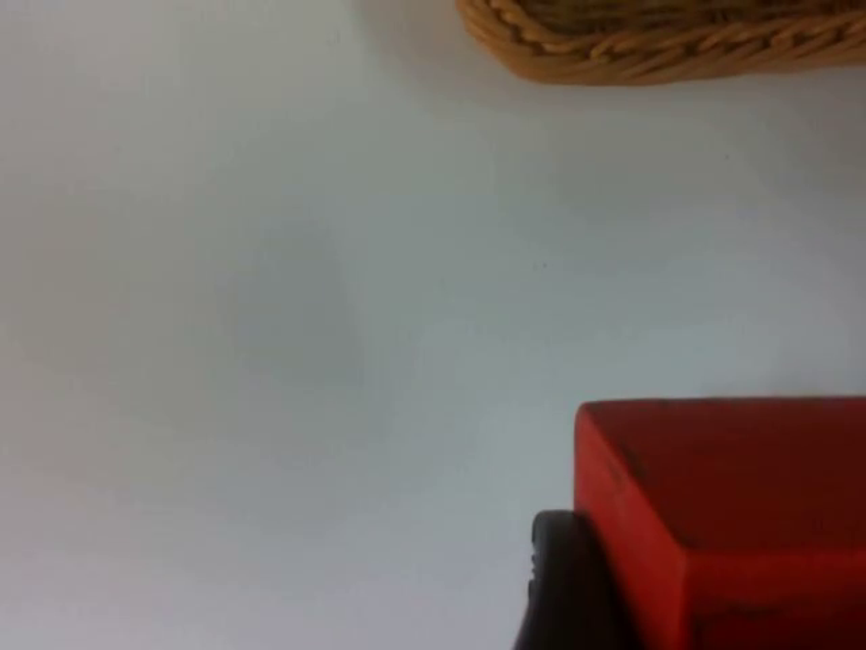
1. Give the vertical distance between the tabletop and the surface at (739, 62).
6.4 centimetres.
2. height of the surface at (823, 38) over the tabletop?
6.4 centimetres.
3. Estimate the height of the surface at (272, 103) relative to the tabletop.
0.0 centimetres.
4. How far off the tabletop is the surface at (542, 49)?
6.5 centimetres.
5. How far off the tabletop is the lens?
29.1 centimetres.
